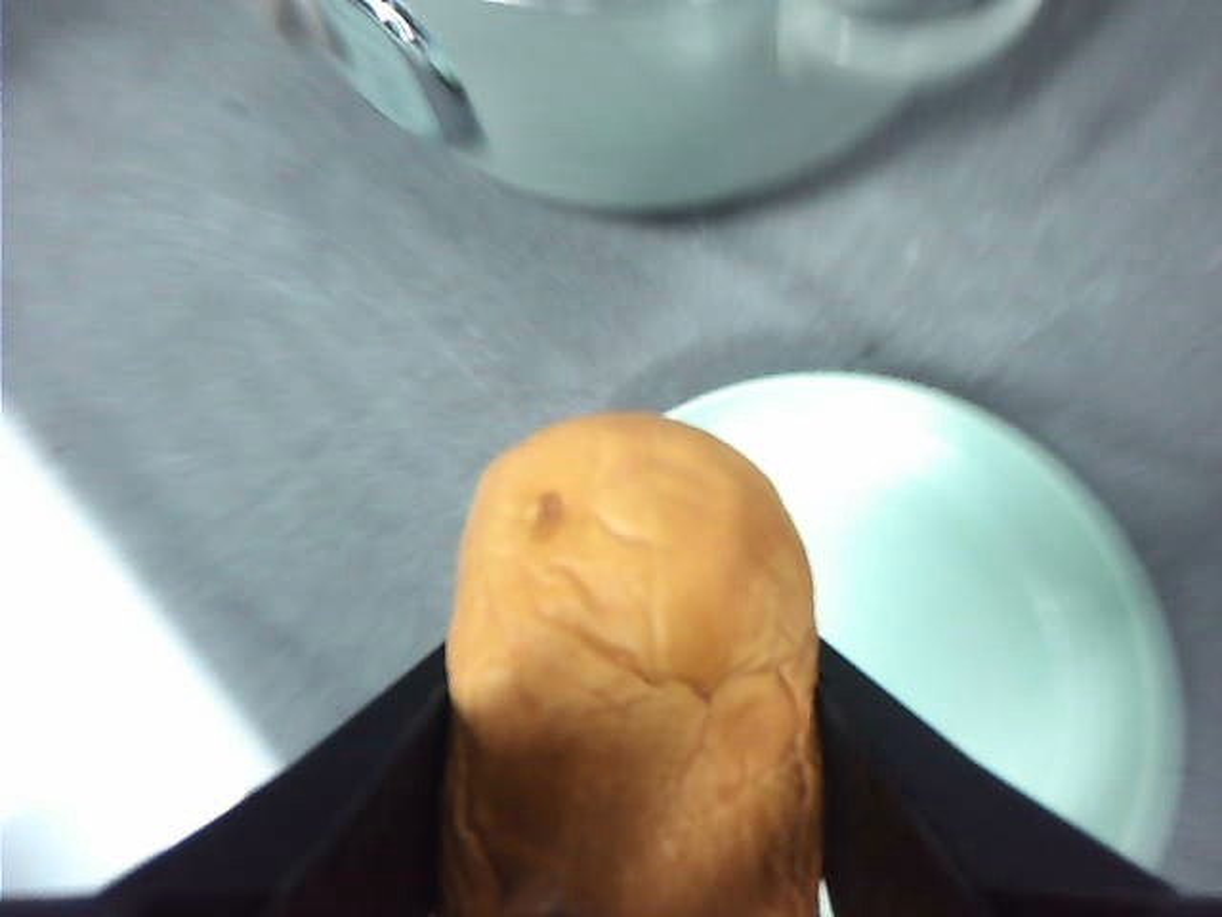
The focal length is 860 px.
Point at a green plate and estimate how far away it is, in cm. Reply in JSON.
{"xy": [993, 575], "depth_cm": 28.8}
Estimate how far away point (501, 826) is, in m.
0.09
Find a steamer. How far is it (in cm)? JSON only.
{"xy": [650, 98], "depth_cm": 24.0}
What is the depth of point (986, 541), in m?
0.29
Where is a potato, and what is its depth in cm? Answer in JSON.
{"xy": [631, 575], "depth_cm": 9.6}
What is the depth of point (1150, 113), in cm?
32.0
